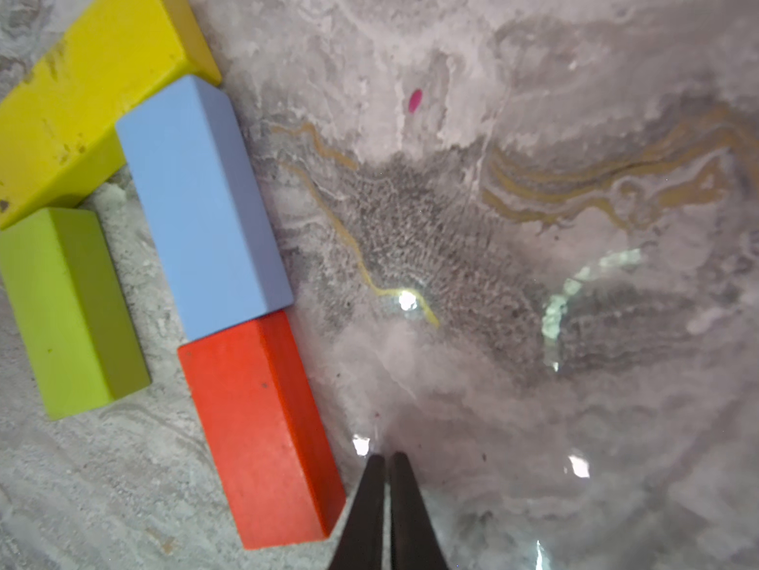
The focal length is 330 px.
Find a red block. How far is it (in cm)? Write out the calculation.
Pixel: (260, 425)
Endpoints: (230, 328), (301, 542)
Span in the image = √((301 - 230)² + (542 - 328)²) = 225 px
Real span ≈ 5.9 cm
Distance = focal length × real span / span in the image = 330 × 5.9 / 225 = 8.7 cm
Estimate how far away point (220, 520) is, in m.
0.117
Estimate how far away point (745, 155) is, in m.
0.070
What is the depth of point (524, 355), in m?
0.086
